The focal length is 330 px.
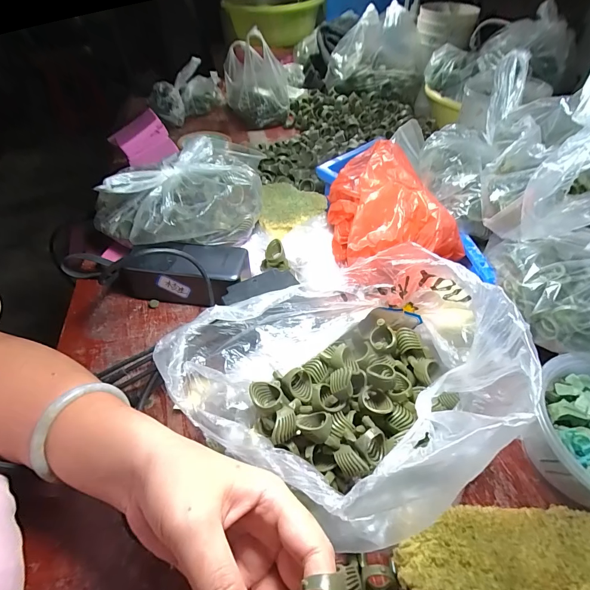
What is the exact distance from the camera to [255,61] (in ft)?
2.110

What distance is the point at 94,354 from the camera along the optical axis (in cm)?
34.3

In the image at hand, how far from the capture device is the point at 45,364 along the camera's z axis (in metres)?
0.268

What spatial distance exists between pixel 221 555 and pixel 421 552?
12.8 cm

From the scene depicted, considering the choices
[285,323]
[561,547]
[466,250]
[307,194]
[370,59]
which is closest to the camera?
[561,547]

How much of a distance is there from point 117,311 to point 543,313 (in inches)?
16.43

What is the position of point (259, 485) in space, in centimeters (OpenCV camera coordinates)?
(-2.0, 10.7, 18.7)

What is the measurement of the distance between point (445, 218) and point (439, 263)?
0.083m

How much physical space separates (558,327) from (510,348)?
10.1 centimetres

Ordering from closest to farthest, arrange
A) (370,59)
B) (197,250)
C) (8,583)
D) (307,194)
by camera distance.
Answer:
1. (8,583)
2. (197,250)
3. (307,194)
4. (370,59)

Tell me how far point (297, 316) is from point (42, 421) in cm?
19.8

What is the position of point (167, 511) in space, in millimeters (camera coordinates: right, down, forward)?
(-62, 105, 161)

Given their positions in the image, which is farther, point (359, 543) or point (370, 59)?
point (370, 59)

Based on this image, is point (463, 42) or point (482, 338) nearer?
point (482, 338)

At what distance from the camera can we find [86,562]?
0.233 m

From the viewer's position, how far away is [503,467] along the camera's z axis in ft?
0.890

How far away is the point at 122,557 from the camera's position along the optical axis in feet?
0.766

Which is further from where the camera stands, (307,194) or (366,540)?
(307,194)

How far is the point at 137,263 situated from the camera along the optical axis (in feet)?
1.154

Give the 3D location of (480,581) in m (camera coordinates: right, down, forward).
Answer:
(0.102, 0.157, 0.182)

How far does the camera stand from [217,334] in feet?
0.985

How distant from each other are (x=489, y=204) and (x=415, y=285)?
0.113 m

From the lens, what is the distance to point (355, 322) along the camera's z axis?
0.294m
